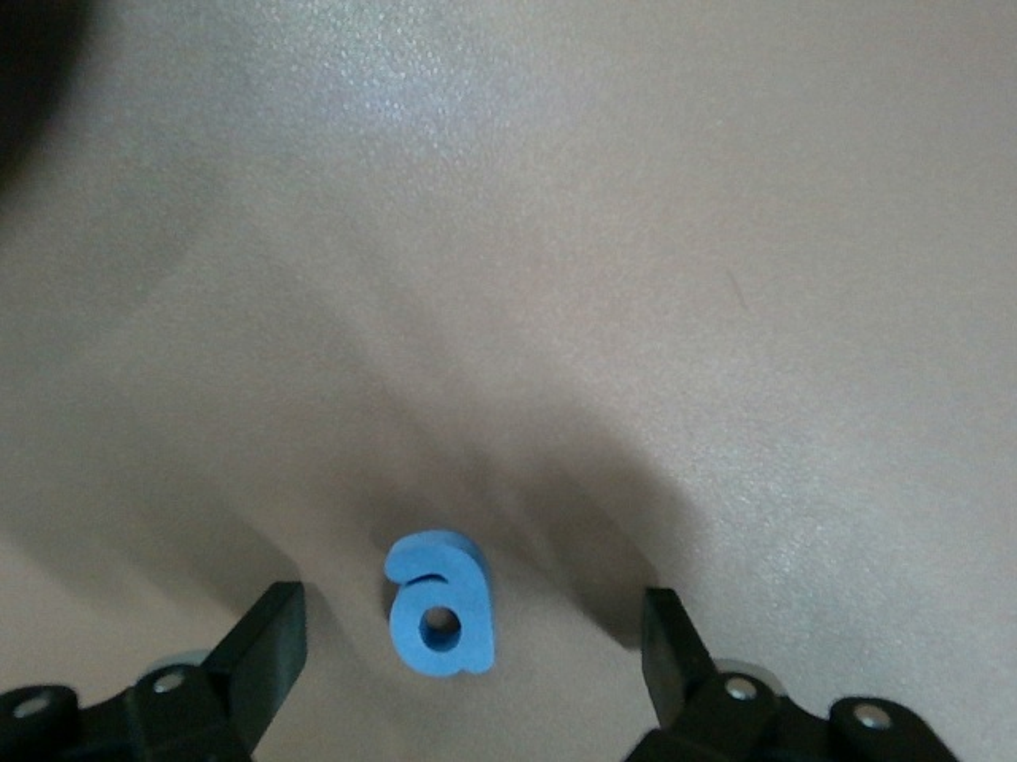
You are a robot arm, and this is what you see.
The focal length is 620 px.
Edge to edge, the blue letter at column 436, row 567 spans 0.022 meters.
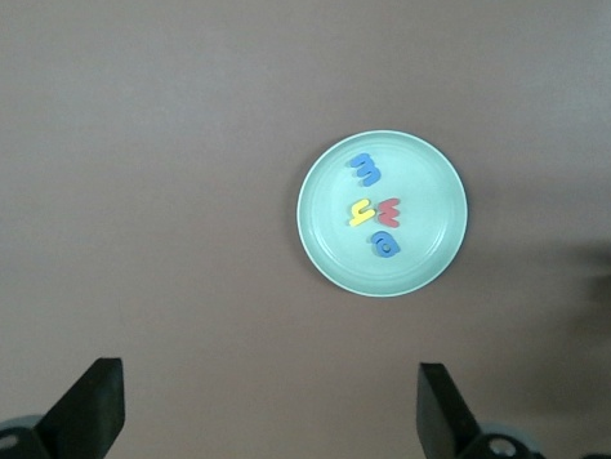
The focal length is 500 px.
Edge to edge, the green plate at column 360, row 258 spans 0.200 meters.
